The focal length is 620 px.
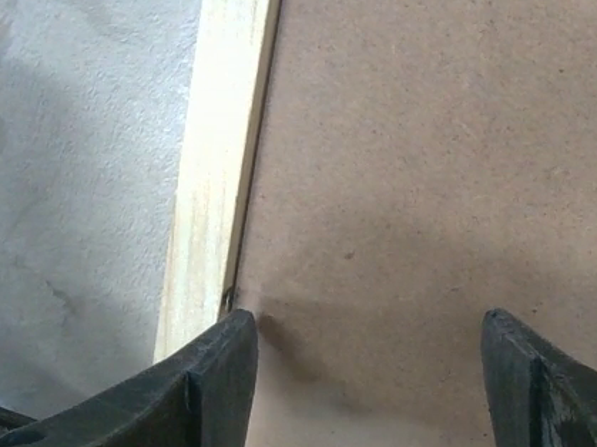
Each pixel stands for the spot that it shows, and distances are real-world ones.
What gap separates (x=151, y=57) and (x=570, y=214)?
10.8 cm

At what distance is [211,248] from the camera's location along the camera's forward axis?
15.3 centimetres

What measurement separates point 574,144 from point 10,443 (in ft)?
0.40

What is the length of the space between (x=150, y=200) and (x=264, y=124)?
0.04 meters

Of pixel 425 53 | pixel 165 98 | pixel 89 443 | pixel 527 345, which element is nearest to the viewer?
pixel 89 443

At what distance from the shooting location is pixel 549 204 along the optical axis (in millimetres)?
138

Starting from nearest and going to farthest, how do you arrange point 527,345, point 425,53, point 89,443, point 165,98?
point 89,443, point 527,345, point 425,53, point 165,98

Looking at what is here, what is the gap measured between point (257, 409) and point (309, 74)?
86 mm

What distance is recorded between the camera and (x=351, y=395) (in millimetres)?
156

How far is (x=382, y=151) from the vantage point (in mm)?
145

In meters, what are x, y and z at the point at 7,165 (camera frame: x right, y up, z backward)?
(-0.076, 0.015, -0.174)

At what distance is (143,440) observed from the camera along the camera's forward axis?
3.12 inches

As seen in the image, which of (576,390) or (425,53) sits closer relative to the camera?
(576,390)

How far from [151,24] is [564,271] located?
116mm

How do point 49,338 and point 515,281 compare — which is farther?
point 49,338

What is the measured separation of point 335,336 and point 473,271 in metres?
0.04

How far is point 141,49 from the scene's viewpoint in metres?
0.16

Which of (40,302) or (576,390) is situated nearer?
(576,390)

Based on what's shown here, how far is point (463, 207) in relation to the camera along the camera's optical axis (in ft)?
0.47

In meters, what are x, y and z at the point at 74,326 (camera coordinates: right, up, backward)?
(-0.061, -0.029, -0.178)

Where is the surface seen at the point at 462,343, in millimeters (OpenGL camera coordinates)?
(40, -30, -147)

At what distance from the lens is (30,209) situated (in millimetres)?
175

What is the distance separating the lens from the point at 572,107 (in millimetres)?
134
